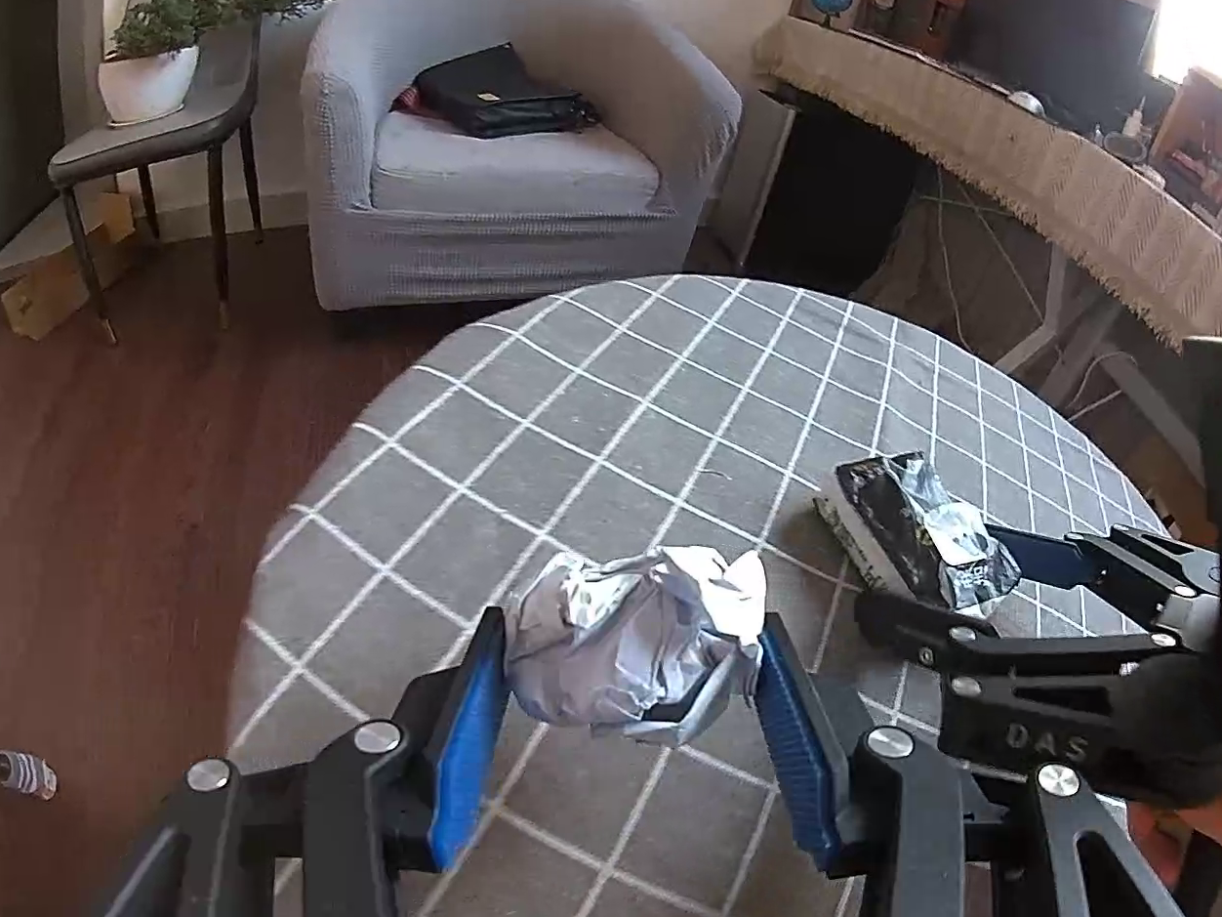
the small globe z distance from camera: 45 inches
deeper object, the fringed beige cloth vs the crumpled white paper wad: The fringed beige cloth
